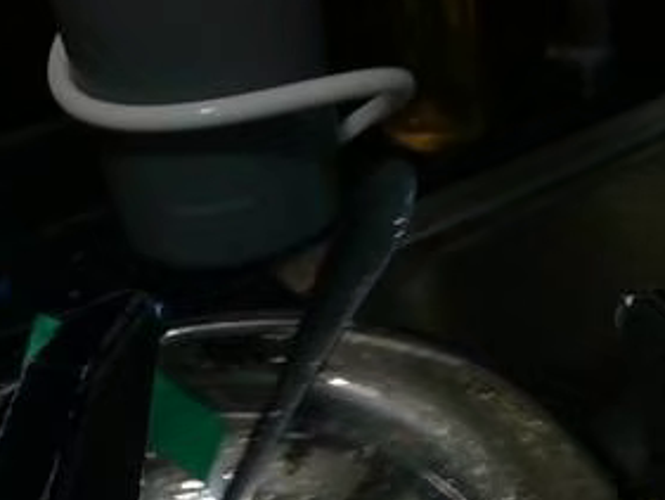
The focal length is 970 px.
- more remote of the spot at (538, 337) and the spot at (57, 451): the spot at (538, 337)
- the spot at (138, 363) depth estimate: 10.2 cm
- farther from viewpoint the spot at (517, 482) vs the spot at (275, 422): the spot at (275, 422)
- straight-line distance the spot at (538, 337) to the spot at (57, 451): 46.3 cm
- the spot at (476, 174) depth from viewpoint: 50.1 cm
